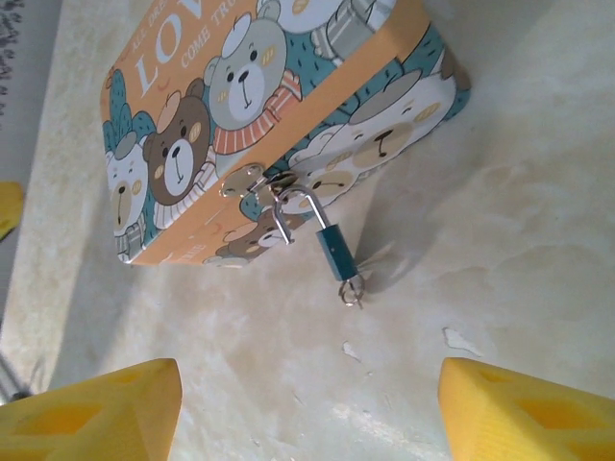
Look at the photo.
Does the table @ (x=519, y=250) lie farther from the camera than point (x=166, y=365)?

yes

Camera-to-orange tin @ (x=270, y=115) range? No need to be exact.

approx. 13 cm

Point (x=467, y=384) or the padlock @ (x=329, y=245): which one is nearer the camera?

point (x=467, y=384)

